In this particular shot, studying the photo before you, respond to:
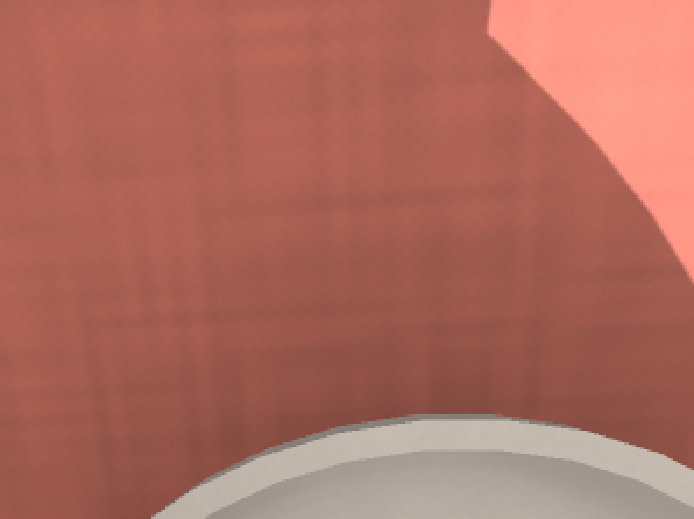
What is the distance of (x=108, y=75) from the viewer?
94 millimetres

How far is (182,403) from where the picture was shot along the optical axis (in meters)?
0.11

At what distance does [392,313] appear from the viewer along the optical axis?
0.11 m

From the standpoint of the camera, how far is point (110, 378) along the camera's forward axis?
0.349ft

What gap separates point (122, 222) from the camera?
9.9cm

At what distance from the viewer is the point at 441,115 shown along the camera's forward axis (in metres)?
0.10

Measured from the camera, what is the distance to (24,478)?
11.0 cm

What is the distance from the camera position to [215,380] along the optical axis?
10.8cm
